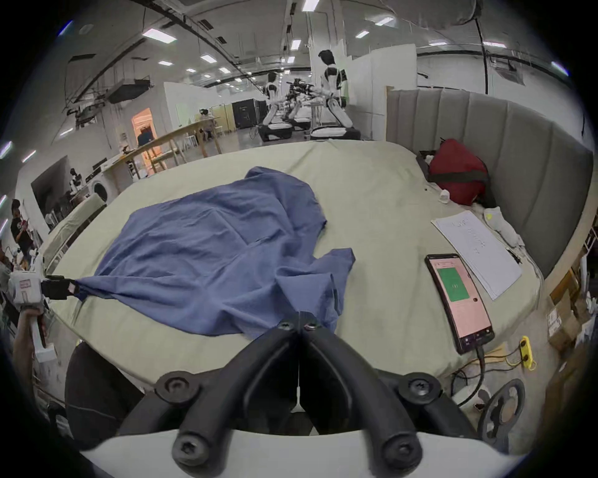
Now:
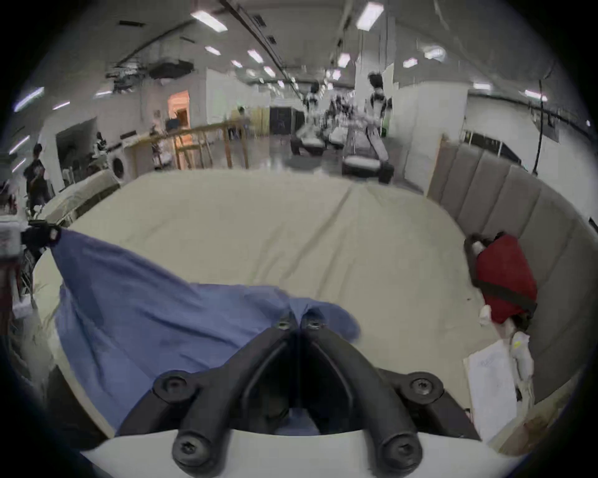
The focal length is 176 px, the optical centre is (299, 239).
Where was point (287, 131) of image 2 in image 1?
[253, 122]
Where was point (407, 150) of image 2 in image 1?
[371, 114]
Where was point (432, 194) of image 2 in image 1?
[388, 139]
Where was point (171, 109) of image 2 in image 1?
[136, 129]
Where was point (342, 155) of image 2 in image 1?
[310, 131]
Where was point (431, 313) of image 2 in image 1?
[388, 196]
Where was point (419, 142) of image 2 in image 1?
[380, 104]
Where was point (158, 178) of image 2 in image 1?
[143, 182]
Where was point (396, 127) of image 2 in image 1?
[356, 95]
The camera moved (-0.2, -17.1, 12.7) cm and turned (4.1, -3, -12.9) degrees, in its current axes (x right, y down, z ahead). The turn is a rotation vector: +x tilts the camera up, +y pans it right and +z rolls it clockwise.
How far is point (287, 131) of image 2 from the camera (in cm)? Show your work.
Same point in image 1: (253, 122)
Lens distortion: too large to triangulate
Depth by eye ≈ 694.2 cm
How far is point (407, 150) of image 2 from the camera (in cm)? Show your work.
Same point in image 1: (371, 114)
Lens distortion: too large to triangulate
Depth by eye ≈ 238.4 cm
